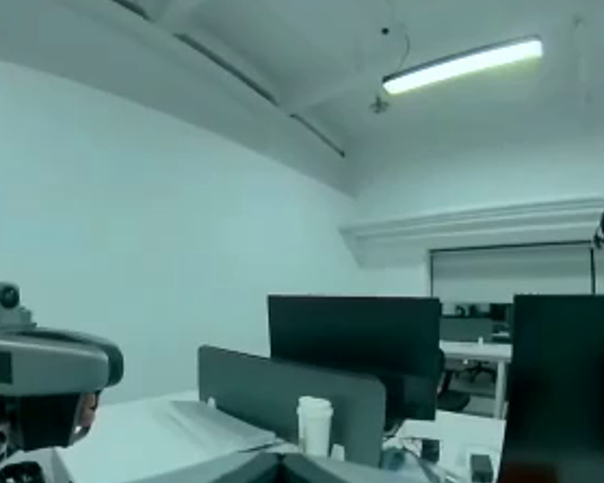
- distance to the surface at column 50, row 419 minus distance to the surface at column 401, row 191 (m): -3.82
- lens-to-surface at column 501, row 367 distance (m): 2.43
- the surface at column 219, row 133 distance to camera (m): 2.65
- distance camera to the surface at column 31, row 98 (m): 1.47
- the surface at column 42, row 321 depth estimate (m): 1.37
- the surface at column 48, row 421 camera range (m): 0.18
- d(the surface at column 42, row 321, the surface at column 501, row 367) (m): 3.29
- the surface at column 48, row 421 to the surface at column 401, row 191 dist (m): 4.14
